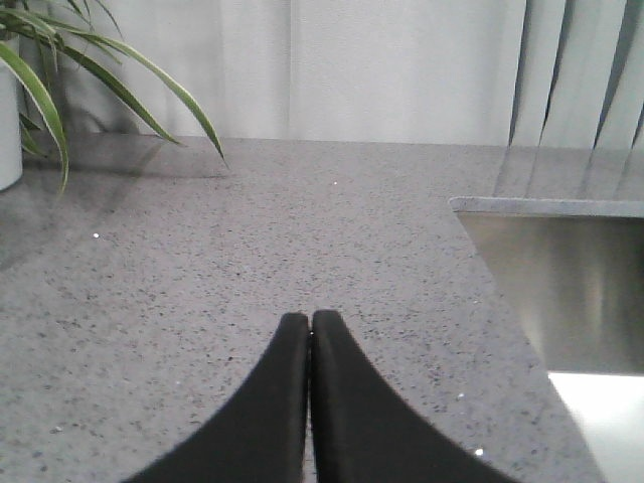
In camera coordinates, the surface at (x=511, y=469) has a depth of 214 millimeters.
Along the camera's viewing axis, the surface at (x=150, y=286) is 339 millimeters out.
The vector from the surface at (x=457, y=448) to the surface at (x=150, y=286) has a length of 302 millimeters.
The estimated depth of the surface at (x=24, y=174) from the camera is 525 millimeters.
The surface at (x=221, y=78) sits 658 millimeters from the camera.
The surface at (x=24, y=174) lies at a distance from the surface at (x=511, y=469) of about 517 millimeters.
